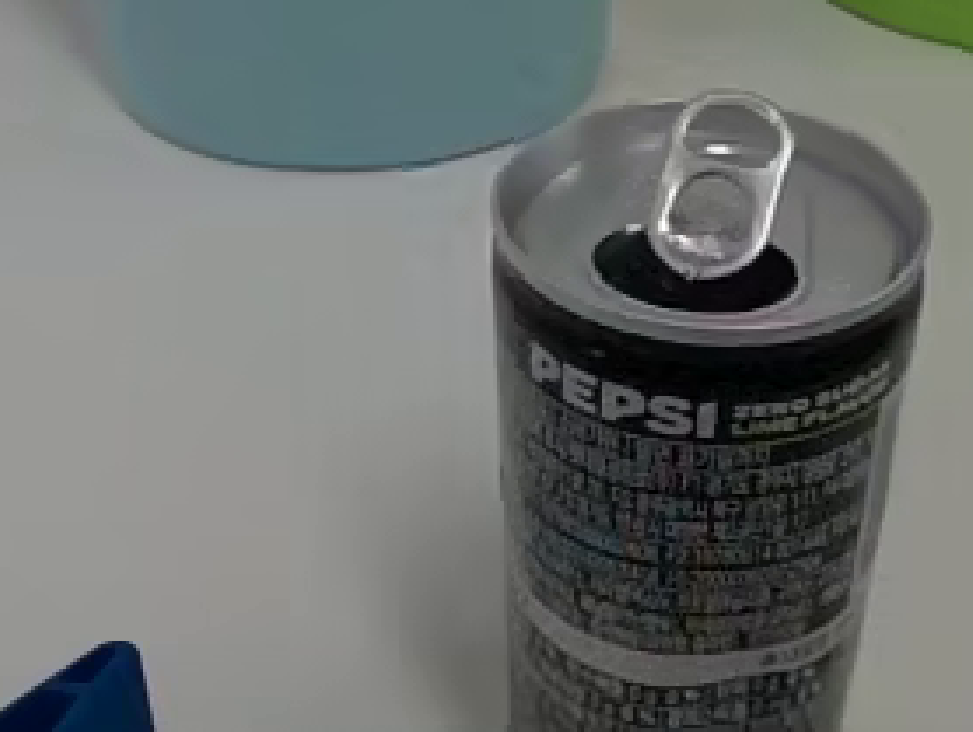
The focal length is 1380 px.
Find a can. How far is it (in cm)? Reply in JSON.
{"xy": [712, 478], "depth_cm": 15.5}
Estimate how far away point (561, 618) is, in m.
0.176
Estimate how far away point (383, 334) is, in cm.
30.7
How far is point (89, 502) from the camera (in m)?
0.259
